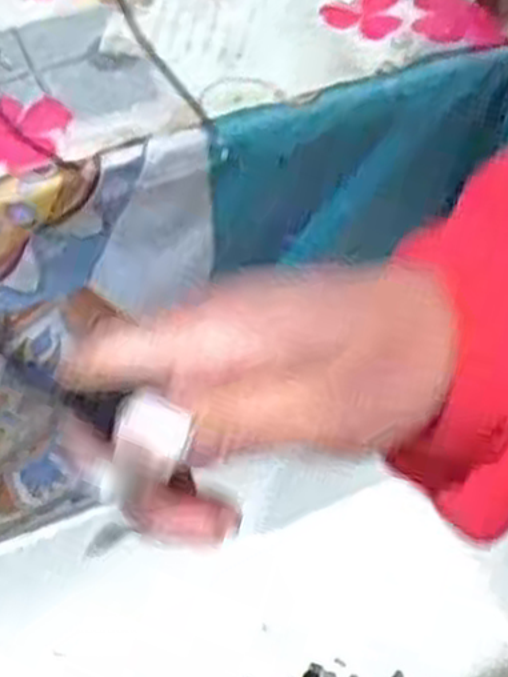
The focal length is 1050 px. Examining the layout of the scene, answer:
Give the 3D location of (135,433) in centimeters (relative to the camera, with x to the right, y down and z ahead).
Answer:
(-3.2, 2.6, 28.2)

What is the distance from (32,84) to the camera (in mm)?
606

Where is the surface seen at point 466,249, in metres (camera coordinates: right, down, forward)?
(0.062, -0.026, 0.320)

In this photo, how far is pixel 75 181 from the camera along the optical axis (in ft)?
1.871

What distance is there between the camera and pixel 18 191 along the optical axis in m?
0.563

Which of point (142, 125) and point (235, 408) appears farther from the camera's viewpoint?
point (142, 125)

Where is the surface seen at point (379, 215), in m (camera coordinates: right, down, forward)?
(0.077, -0.075, 0.671)

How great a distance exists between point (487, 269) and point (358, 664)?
66.4 cm

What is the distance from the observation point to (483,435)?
31.4 centimetres

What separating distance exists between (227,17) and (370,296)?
397mm

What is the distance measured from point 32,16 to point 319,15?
0.575 ft

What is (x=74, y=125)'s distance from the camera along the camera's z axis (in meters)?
0.577

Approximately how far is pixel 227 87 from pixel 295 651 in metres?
0.514

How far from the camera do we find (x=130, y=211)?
594mm

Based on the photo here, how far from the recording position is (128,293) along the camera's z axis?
626 millimetres

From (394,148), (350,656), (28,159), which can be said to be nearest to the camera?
(28,159)

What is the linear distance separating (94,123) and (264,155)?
9.9 centimetres

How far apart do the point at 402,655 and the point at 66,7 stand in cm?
59.0

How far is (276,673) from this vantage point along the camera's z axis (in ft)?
2.938

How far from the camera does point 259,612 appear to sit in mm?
933

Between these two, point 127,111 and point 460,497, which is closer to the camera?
point 460,497

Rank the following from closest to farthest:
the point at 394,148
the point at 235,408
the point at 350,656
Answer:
the point at 235,408 → the point at 394,148 → the point at 350,656

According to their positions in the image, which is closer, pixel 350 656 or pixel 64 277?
pixel 64 277
